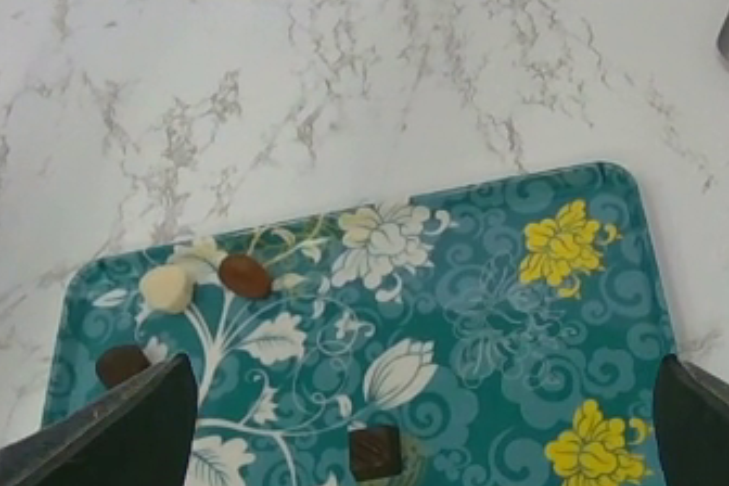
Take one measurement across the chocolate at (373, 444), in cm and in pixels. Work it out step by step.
Real size ≈ 2.8 cm
Opposite edges: (371, 425), (379, 479)
Size in pixels = sqrt((379 - 371)^2 + (479 - 425)^2) = 55 px
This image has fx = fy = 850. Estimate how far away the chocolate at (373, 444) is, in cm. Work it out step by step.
Distance = focal length * real size / size in pixels = 850 * 2.8 / 55 = 43.3 cm
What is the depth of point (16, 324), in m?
0.581
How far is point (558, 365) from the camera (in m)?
0.464
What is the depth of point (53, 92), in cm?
69.4
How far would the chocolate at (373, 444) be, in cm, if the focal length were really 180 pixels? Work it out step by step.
Distance = focal length * real size / size in pixels = 180 * 2.8 / 55 = 9.2 cm
